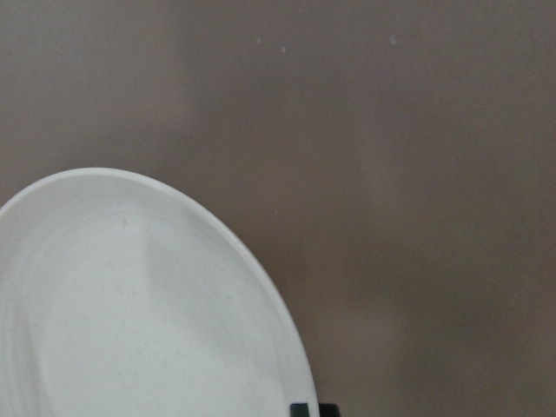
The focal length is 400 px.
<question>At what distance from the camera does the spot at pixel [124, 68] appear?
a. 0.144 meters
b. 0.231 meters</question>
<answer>b</answer>
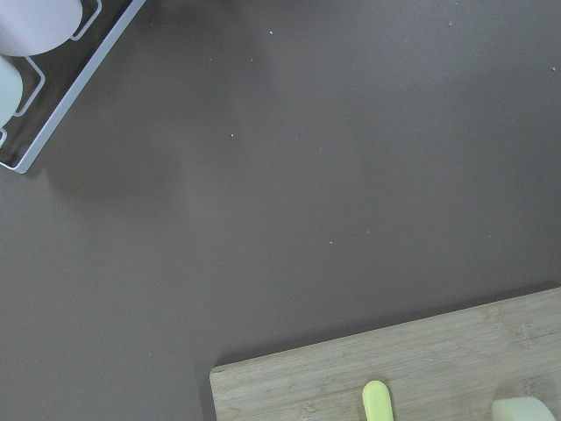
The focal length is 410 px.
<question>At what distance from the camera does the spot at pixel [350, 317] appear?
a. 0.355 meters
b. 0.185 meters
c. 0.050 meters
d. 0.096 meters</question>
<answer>a</answer>
